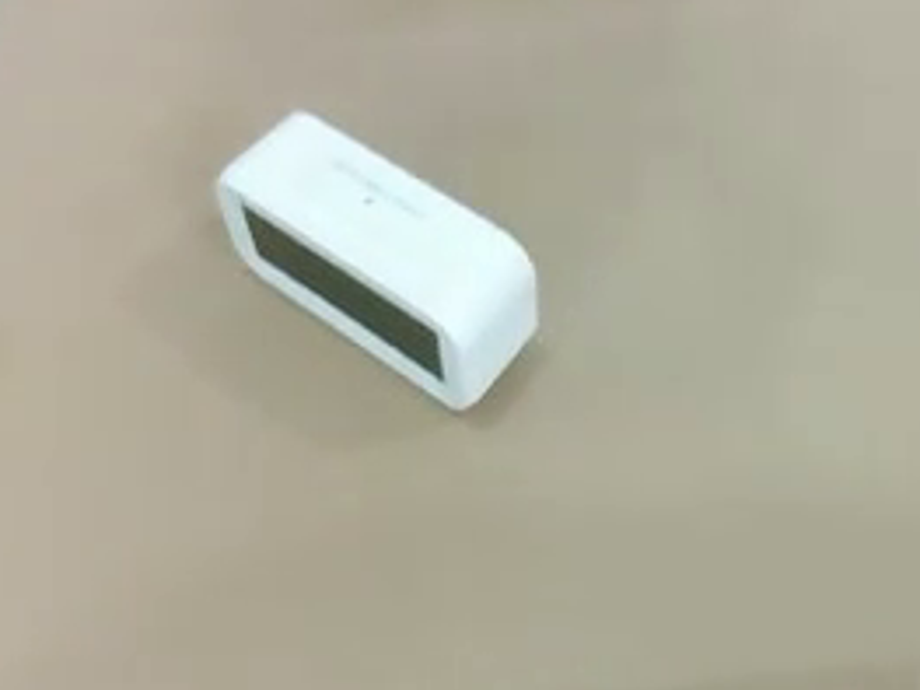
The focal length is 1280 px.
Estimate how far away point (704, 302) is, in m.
0.557
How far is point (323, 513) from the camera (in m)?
0.511
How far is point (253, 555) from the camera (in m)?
0.502
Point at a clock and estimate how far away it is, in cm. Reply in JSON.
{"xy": [376, 257], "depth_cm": 48.2}
